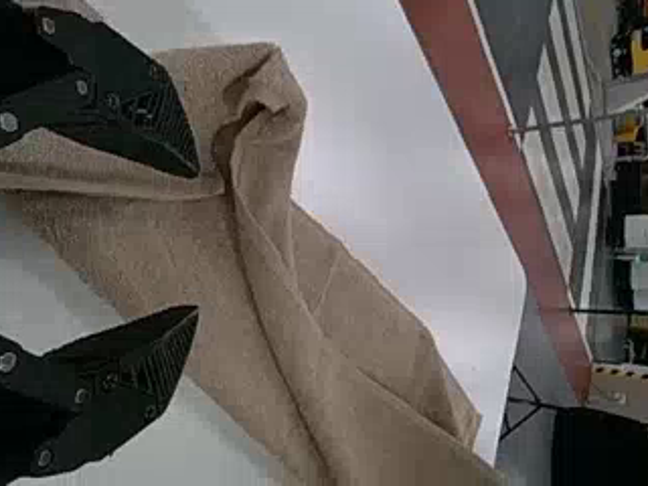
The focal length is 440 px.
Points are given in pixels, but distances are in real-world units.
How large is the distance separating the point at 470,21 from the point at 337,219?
9.492 feet

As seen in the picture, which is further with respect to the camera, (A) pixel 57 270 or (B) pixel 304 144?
(B) pixel 304 144

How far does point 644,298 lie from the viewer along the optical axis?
25.314ft

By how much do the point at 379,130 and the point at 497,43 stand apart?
323.5 centimetres

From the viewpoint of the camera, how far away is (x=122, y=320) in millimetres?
251

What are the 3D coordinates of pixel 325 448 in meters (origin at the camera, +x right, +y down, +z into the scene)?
(0.001, 0.164, 0.350)

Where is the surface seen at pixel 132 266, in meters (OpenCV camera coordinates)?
(-0.105, 0.013, 0.249)

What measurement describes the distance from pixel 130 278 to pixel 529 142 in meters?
4.09

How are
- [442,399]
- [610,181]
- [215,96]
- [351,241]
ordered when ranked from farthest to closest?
[610,181] > [442,399] > [351,241] > [215,96]

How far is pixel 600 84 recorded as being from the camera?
661.9 centimetres

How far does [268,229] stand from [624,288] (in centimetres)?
965.6

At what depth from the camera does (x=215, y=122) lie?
10.93 inches

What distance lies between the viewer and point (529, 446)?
3524 mm

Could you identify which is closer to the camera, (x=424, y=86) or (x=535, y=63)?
(x=424, y=86)

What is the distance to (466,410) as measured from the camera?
0.58 metres

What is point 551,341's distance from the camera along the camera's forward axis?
4.29 meters

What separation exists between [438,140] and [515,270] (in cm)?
35.6

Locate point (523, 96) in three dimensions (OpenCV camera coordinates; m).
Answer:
(1.708, -1.258, 3.622)

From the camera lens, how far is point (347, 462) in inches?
14.40

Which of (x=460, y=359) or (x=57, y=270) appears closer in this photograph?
(x=57, y=270)

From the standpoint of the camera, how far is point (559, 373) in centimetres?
452.3

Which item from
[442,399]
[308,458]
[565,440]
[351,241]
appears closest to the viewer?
[308,458]

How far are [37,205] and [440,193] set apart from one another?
44.2 cm
